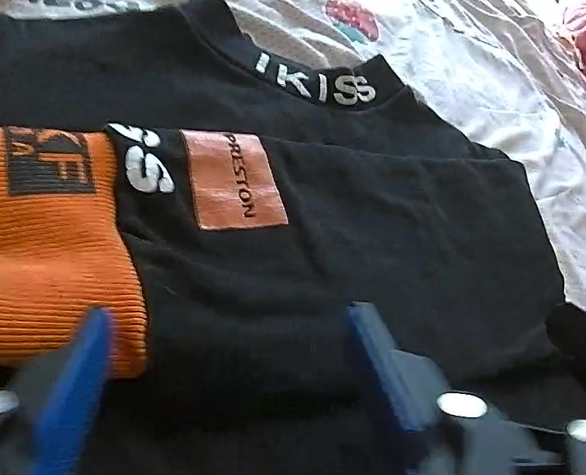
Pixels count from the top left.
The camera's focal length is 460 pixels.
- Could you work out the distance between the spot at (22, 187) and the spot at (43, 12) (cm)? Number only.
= 13.3
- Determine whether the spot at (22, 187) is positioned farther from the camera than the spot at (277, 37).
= no
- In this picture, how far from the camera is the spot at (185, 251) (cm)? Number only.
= 16.5
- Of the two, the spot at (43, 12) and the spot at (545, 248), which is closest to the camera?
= spot at (43, 12)
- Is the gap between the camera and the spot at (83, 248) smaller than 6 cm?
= no
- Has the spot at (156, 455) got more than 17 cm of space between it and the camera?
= no
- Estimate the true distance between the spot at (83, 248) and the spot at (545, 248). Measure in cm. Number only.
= 29.7
